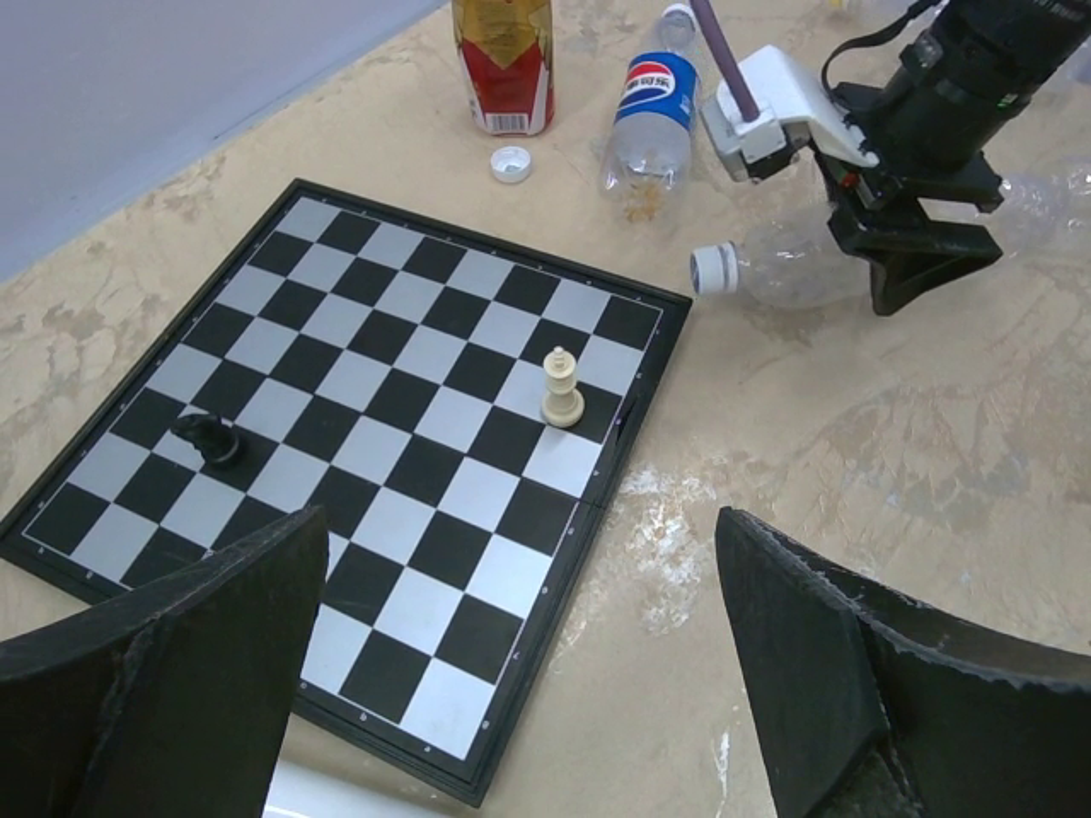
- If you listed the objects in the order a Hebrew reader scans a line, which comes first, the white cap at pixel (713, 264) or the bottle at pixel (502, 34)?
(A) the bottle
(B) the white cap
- B
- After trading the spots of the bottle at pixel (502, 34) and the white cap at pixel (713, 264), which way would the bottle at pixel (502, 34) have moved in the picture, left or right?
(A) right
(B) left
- A
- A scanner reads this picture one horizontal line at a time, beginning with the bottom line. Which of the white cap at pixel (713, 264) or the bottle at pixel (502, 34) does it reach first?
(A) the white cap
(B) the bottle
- A
